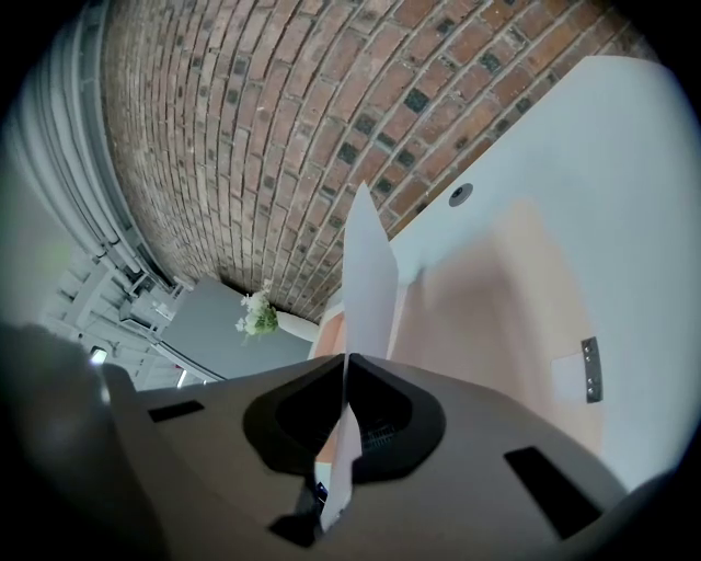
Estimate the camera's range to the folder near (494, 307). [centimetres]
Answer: It's 14.5 cm away.
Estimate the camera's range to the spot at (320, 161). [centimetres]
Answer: It's 37.0 cm away.
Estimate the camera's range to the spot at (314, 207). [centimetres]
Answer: It's 47.9 cm away.
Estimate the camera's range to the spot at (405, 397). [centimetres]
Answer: It's 6.1 cm away.
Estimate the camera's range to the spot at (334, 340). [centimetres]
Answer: It's 45.0 cm away.
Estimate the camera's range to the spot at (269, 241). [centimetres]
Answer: It's 63.3 cm away.
